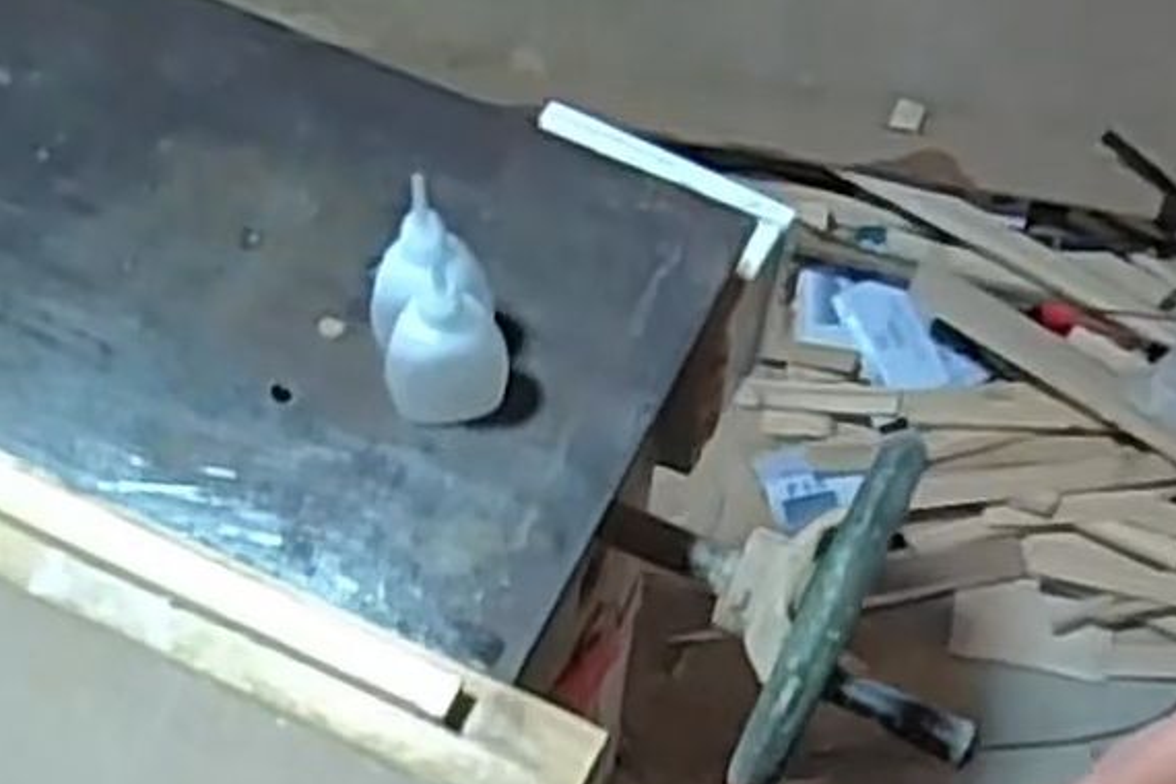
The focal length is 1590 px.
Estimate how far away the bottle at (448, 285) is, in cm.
58.9
